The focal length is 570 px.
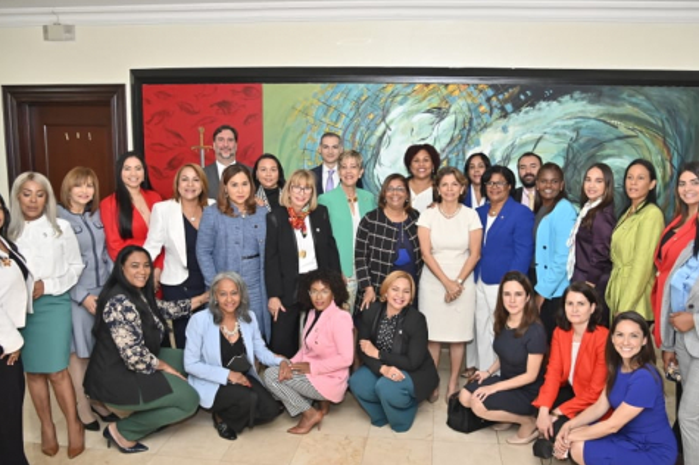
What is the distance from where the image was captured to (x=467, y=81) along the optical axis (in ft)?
14.7

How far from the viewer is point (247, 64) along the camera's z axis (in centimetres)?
473

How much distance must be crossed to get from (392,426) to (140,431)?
1.40 meters

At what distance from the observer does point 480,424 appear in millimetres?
3299

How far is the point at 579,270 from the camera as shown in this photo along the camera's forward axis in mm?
3282

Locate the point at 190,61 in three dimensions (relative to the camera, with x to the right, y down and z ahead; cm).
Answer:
(-133, -144, 481)

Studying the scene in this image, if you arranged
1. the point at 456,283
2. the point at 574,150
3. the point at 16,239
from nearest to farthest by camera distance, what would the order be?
the point at 16,239
the point at 456,283
the point at 574,150

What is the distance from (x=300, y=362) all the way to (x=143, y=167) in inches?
61.4

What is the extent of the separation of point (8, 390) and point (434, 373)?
7.28ft

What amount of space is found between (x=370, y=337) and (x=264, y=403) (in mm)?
720

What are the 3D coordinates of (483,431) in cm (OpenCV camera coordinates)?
(79, 117, 330)

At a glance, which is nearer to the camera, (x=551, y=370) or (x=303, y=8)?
(x=551, y=370)

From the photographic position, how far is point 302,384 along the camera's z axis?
329 centimetres

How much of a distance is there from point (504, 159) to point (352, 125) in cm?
127

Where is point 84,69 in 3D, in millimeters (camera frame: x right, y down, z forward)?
(-2266, -1396, 4985)

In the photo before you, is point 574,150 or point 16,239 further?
point 574,150

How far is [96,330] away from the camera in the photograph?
10.2 ft

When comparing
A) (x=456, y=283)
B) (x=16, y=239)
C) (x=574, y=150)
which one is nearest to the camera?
(x=16, y=239)

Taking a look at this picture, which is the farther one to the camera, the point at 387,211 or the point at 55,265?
the point at 387,211

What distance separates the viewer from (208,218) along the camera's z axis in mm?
3427

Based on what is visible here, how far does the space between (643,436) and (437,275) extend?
1.45 meters

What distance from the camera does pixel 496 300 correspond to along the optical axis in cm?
338

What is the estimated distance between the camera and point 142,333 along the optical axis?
311 centimetres
